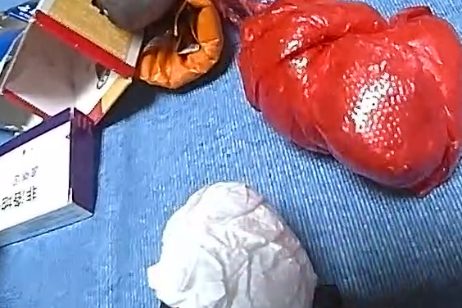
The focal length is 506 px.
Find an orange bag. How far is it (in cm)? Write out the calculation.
Position in the image: (186, 44)
Edge pixels: (165, 30), (215, 72)
Size in the image = sqrt((215 - 165)^2 + (72 - 30)^2) = 65 px
Real size: about 2.6 cm
Depth = focal length * real size / size in the image = 506 * 2.6 / 65 = 20.2 cm
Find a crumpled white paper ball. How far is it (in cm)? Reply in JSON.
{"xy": [243, 290], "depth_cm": 9.8}
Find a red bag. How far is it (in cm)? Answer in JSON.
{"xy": [362, 93], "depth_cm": 11.6}
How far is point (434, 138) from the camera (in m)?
0.114
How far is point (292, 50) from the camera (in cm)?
12.8
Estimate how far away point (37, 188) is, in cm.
18.3
